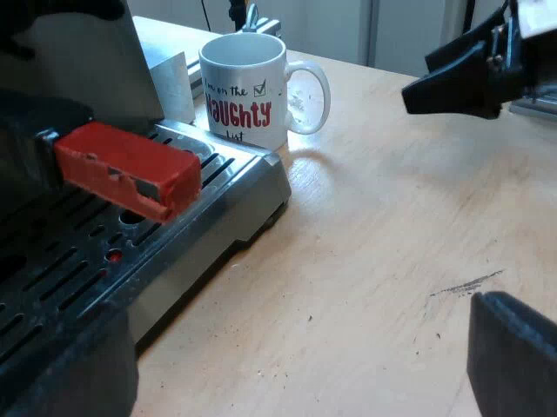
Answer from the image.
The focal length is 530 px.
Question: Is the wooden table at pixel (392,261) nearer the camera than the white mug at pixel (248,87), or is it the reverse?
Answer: wooden table

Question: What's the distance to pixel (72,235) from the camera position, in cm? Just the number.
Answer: 35.5

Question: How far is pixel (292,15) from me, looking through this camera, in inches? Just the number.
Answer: 49.6

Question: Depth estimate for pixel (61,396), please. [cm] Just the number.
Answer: 8.8

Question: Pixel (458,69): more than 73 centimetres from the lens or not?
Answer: Nope

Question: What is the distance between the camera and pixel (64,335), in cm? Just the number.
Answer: 10.0

